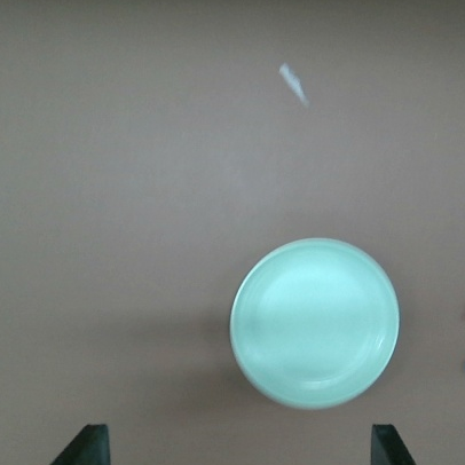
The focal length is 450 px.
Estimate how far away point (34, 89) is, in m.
0.50
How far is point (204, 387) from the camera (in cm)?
54.0
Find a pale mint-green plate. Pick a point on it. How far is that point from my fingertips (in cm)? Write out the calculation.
Where the fingertips would meet: at (241, 433), depth ≈ 16.4 cm
Pale mint-green plate: at (315, 309), depth ≈ 53.7 cm
Ahead = object depth − fingertip depth = 53.7 − 16.4 = 37.3 cm
Right of the fingertips ≈ 6.6 cm
Down from the fingertips ≈ -1.0 cm
Distance = √(ahead² + right² + down²) = √(37.3² + 6.6² + (-1.0)²) = 37.9 cm
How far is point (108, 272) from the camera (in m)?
0.52
